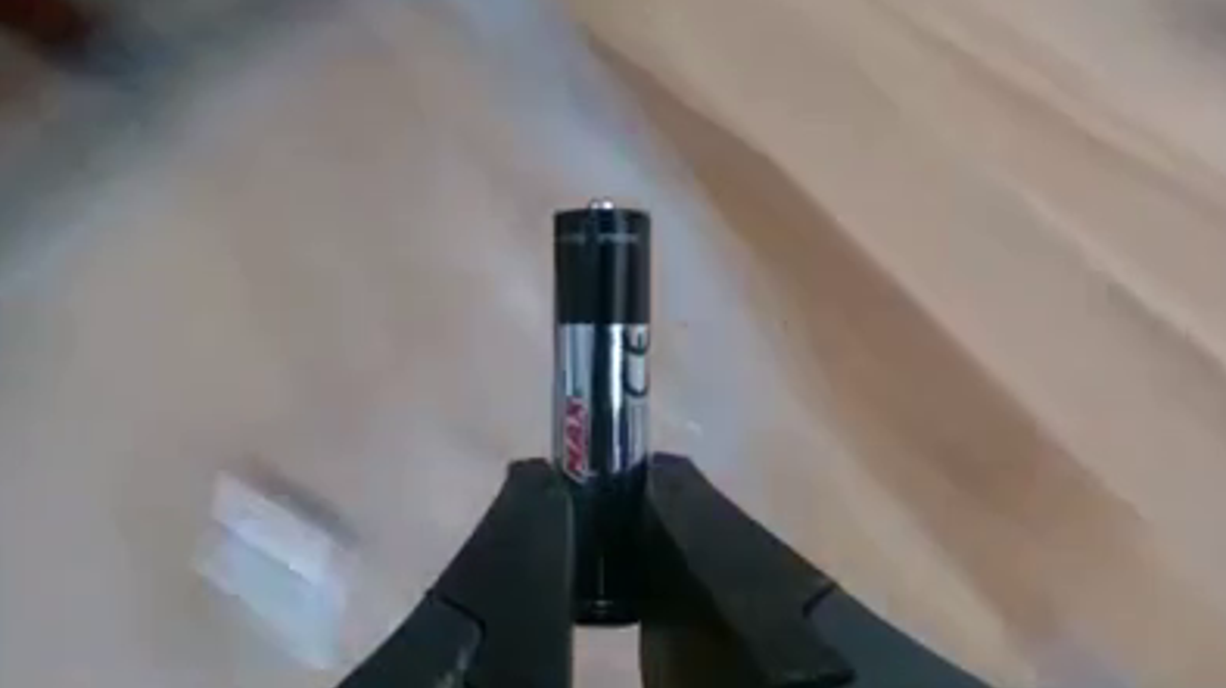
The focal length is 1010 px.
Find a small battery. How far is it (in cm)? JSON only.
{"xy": [602, 235], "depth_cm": 9.7}
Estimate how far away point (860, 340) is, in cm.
30.9
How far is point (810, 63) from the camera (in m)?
0.369
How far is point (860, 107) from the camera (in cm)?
35.0
